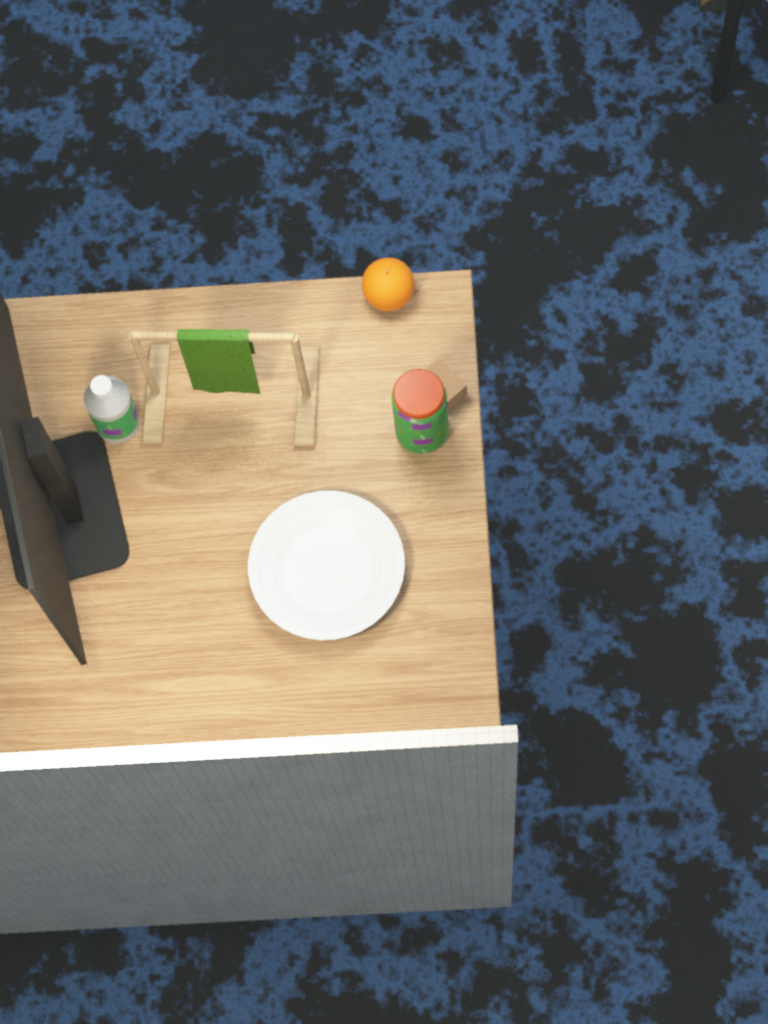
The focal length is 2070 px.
I'd like to know the distance between the bottle at pixel (111, 409) and the monitor at pixel (69, 493). (Unit: m) Answer: 0.14
I'd like to know the distance between the spot at pixel (322, 576) and the plate at pixel (326, 565). (Unit: m) Answer: 0.02
I'd like to know the distance between the jar at pixel (420, 411) and the spot at pixel (46, 534). (Unit: m) Answer: 0.55
